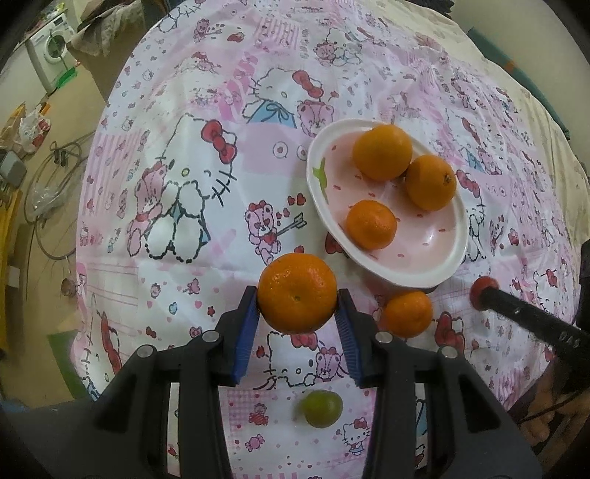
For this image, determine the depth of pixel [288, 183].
~7.8 in
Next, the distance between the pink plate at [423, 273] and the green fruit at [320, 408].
~5.7 in
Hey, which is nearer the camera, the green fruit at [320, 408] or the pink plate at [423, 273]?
the green fruit
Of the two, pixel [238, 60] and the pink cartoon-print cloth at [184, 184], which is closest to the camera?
the pink cartoon-print cloth at [184, 184]
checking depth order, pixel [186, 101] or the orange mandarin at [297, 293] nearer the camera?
the orange mandarin at [297, 293]
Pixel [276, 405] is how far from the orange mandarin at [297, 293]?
~4.2 in
